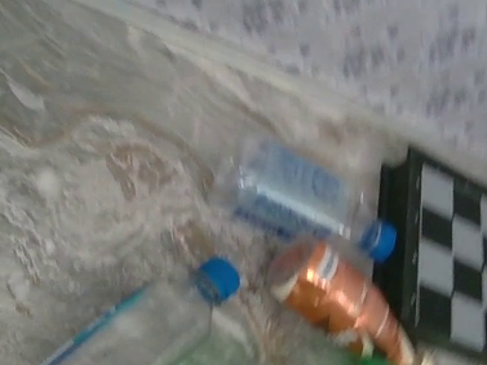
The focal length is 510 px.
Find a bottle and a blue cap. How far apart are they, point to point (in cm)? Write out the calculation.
Bottle: at (136, 343), depth ≈ 31.0 cm
Blue cap: at (220, 280), depth ≈ 34.9 cm
Gap across the image ≈ 6.0 cm
Depth gap = 34.9 − 31.0 = 3.9 cm
Total distance = √(gap across the image² + depth gap²) = √(6.0² + 3.9²) = 7.2 cm
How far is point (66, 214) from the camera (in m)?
0.354
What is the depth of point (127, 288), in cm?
35.8
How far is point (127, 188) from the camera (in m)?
0.383
